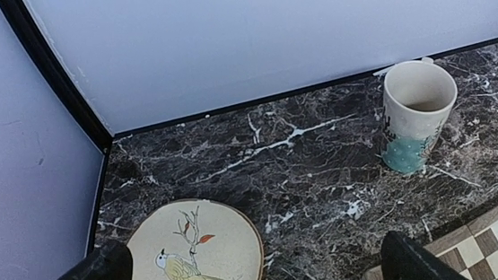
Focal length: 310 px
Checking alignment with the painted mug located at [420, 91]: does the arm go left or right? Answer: right
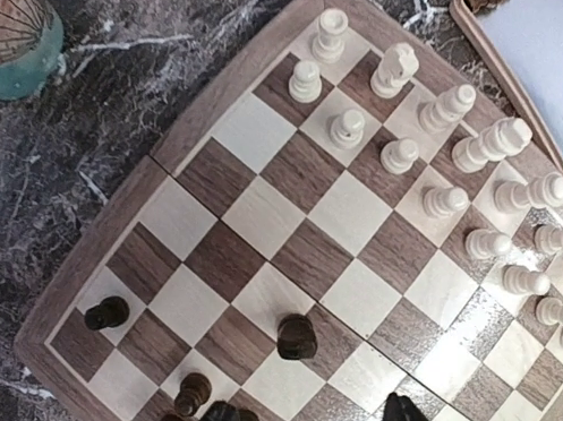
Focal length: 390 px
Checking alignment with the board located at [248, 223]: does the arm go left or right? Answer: left
